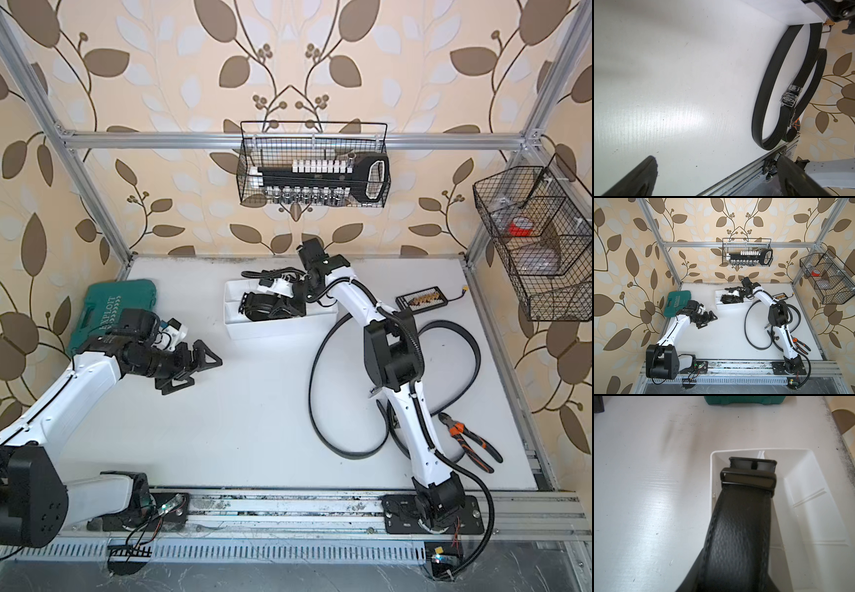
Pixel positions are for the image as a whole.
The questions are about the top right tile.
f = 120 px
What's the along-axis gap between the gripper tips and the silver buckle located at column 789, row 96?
0.310 metres forward.
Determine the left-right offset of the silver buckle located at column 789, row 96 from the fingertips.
Something like 0.249 metres right.
